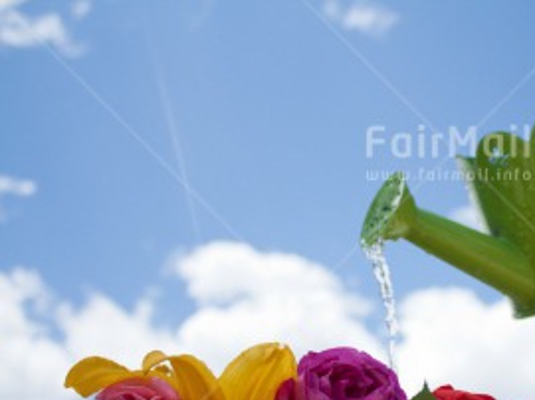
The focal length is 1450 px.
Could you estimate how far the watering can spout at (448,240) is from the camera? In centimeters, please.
96cm.

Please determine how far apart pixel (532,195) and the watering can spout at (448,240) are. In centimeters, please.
6cm.

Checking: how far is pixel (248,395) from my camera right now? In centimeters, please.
98cm.

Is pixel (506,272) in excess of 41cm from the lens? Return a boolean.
True

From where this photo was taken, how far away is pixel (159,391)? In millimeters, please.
959mm.

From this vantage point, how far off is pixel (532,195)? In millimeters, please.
960mm.

